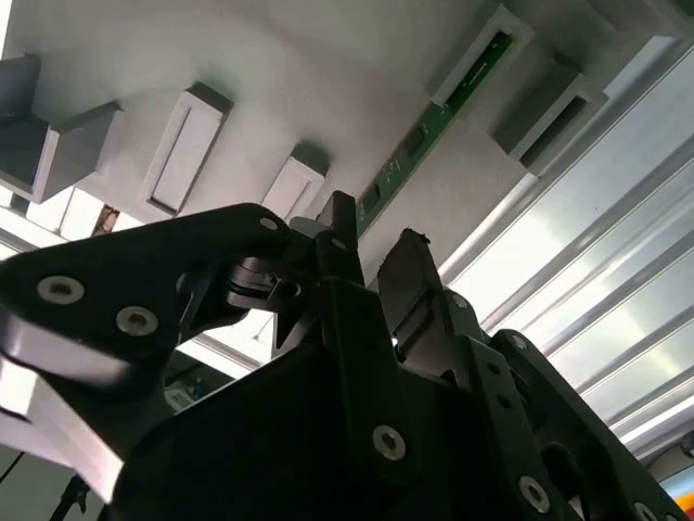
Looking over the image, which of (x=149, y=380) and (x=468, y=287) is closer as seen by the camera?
(x=149, y=380)

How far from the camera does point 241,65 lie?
168 millimetres

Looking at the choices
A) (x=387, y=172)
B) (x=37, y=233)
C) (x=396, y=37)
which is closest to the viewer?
(x=396, y=37)

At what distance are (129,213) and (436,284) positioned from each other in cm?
15.4

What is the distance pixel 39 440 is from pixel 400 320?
9.2 centimetres

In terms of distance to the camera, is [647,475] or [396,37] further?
[396,37]

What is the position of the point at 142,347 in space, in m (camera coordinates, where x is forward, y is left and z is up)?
(0.066, 0.031, -0.014)

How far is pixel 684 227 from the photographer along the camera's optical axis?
203mm

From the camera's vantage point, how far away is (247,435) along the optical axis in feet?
0.211

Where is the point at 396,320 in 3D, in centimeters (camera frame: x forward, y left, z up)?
(13.3, -1.6, -2.0)

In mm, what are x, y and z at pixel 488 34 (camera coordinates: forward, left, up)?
(138, -46, 72)

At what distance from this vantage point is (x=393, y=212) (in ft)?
0.651

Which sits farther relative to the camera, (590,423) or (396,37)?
(396,37)

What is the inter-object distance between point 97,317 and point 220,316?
0.037 m

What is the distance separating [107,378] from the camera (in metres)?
0.065

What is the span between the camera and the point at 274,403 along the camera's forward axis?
0.233 feet

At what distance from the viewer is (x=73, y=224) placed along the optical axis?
0.718 ft

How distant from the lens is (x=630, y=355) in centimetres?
24.5

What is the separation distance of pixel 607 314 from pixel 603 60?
13.4 cm

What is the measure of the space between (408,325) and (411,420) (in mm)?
58

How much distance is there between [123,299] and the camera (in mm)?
72

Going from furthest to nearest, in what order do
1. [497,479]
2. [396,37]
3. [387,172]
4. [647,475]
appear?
[387,172] > [396,37] > [647,475] > [497,479]
